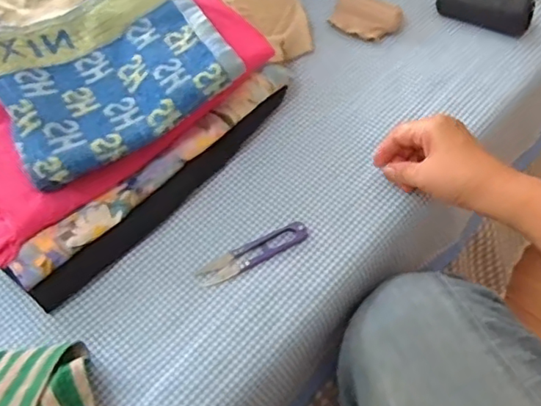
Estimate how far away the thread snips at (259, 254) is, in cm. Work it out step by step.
Edges: (200, 280), (306, 227)
True size ≈ 10.6 cm
Size in pixels = √((306 − 200)² + (280 − 227)²) = 119 px
Focal length ≈ 560 px
Depth = focal length × true size / size in pixels = 560 × 10.6 / 119 = 49.9 cm
